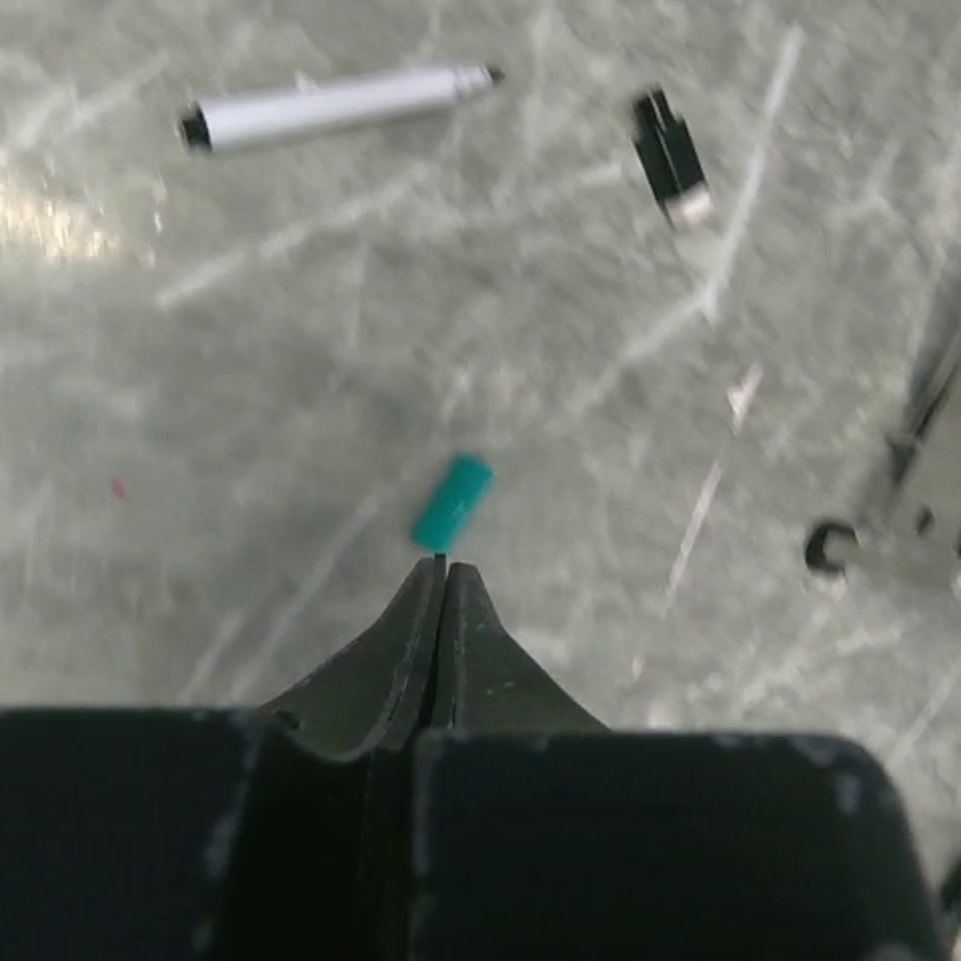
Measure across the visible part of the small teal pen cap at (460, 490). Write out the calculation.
Physical size ≈ 3.1 cm
Edge pixels: (425, 549), (480, 458)
Apparent size = √((480 - 425)² + (549 - 458)²) = 106 px
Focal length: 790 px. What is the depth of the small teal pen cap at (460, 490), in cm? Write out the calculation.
Distance = focal length · physical size / apparent size = 790 · 3.1 / 106 = 23.1 cm
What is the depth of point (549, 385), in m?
0.247
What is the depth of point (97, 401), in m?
0.191
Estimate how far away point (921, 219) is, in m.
0.309
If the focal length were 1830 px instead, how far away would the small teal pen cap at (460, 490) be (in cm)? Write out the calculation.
Distance = focal length · physical size / apparent size = 1830 · 3.1 / 106 = 53.5 cm
